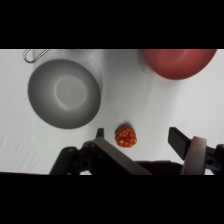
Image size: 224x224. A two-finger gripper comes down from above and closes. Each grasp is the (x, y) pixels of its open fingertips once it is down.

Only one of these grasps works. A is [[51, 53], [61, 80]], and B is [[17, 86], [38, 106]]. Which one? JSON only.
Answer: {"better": "A", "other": "finger_hits_object"}

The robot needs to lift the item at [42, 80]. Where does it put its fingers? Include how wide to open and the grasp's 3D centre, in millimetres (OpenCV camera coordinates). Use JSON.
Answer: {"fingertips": [[32, 65], [56, 86]], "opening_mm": 69, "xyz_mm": [-170, -93, 304]}

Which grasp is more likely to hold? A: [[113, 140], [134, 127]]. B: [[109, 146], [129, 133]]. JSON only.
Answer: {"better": "A", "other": "finger_hits_object"}

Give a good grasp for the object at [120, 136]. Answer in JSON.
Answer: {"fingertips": [[111, 139], [138, 131]]}

